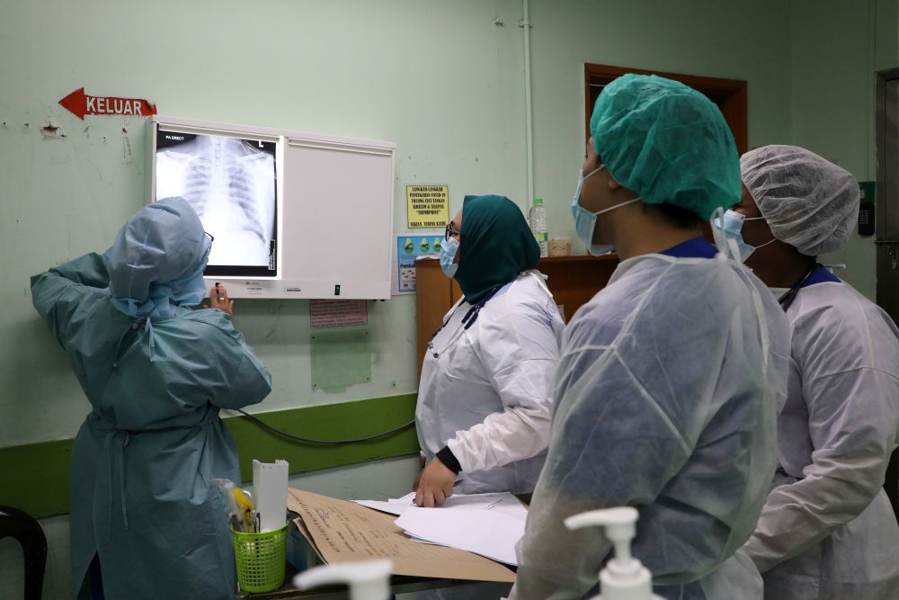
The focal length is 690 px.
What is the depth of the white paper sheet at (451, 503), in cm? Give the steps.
Opposite edges: (360, 505), (516, 496)
True span ≈ 34.5 cm
Span in pixels = sqrt((516 - 360)^2 + (505 - 496)^2) = 156 px
Distance from the camera = focal length * true span / span in pixels = 690 * 34.5 / 156 = 152.6 cm
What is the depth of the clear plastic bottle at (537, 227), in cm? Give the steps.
Opposite edges: (536, 197), (541, 257)
True span ≈ 25.0 cm
Span in pixels = sqrt((541 - 536)^2 + (257 - 197)^2) = 60 px
Distance from the camera = focal length * true span / span in pixels = 690 * 25.0 / 60 = 287.5 cm
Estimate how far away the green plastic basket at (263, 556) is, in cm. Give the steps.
Opposite edges: (259, 532), (259, 594)
True span ≈ 10.5 cm
Span in pixels = 594 - 532 = 62 px
Distance from the camera = focal length * true span / span in pixels = 690 * 10.5 / 62 = 116.9 cm
